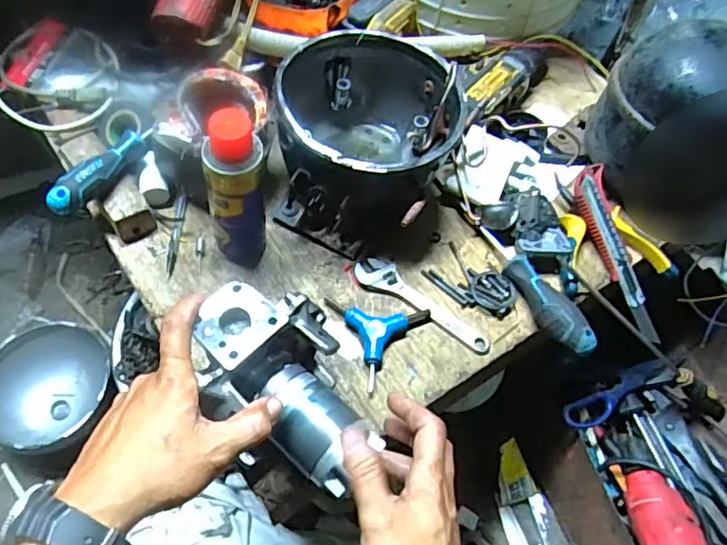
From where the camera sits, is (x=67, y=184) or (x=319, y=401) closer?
(x=319, y=401)

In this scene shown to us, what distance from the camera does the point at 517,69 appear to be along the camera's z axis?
698 millimetres

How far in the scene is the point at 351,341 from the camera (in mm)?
546

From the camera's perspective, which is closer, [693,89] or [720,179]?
[693,89]

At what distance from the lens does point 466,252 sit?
2.020ft

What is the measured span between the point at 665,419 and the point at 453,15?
0.580m

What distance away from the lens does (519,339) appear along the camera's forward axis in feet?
1.868

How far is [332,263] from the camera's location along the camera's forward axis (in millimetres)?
588

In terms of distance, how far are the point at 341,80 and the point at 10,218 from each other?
649mm

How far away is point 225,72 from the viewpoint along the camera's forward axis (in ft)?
1.845

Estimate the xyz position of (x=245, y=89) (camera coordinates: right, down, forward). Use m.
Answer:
(-0.117, -0.182, 0.562)

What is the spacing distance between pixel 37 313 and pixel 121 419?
595mm

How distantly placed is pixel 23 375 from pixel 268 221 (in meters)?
0.440

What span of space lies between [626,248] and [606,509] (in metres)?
0.315

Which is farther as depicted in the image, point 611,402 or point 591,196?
point 611,402

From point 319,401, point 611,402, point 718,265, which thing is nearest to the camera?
point 319,401

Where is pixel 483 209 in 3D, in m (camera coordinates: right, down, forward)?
(0.124, -0.066, 0.613)

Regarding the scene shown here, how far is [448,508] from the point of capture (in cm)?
38.4

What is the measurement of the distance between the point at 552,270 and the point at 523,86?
24.1 cm

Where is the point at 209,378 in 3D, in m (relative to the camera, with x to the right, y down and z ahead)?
(-0.107, 0.074, 0.391)

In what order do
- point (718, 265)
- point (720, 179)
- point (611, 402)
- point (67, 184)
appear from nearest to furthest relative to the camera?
point (67, 184) < point (720, 179) < point (611, 402) < point (718, 265)

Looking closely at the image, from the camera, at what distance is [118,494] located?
321 millimetres

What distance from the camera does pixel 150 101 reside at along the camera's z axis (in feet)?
1.974
